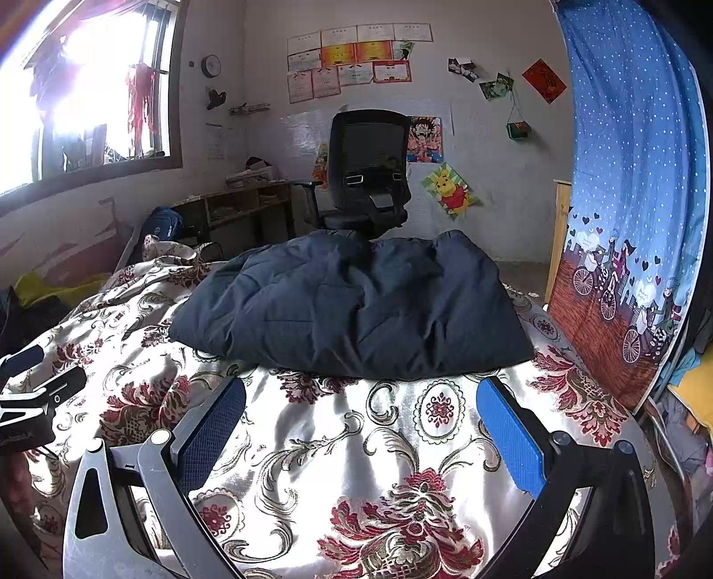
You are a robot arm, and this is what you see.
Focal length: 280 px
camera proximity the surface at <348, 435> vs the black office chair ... the surface at <348, 435>
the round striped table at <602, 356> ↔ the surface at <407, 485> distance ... not in view
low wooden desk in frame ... yes
